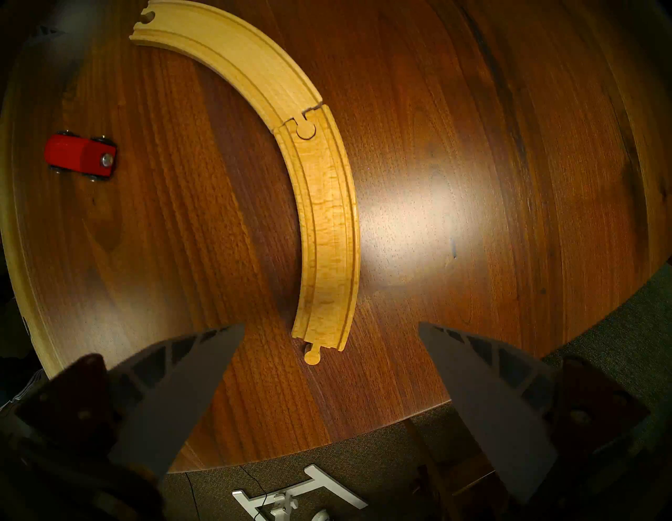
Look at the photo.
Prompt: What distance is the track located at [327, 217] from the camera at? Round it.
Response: 17cm

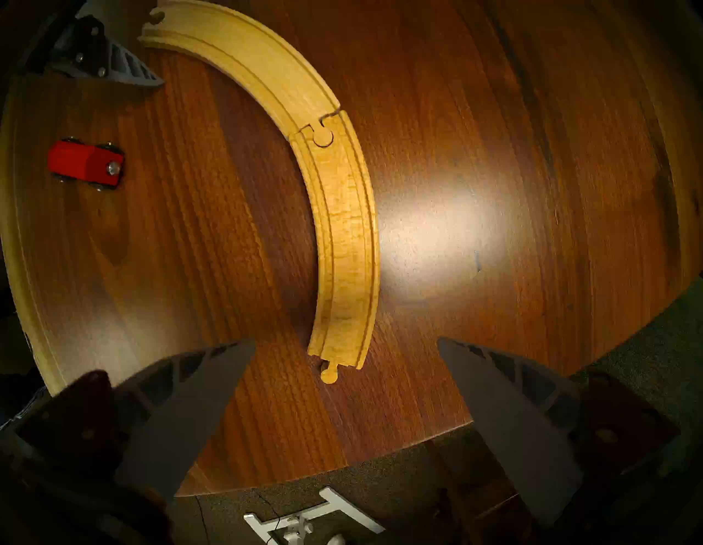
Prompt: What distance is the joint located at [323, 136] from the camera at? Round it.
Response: 16cm

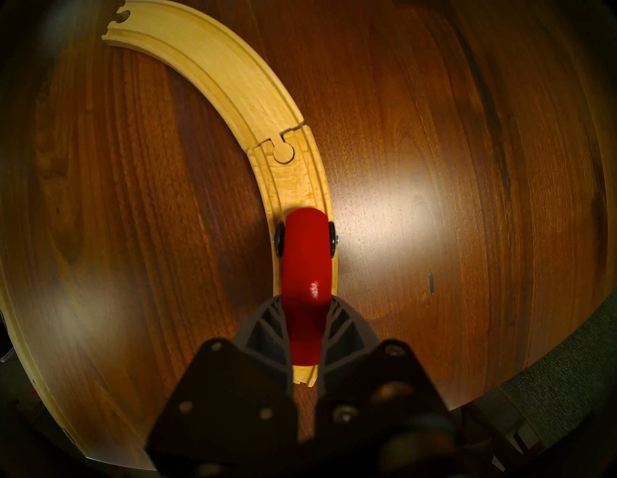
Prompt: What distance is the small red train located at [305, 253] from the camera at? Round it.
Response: 11cm

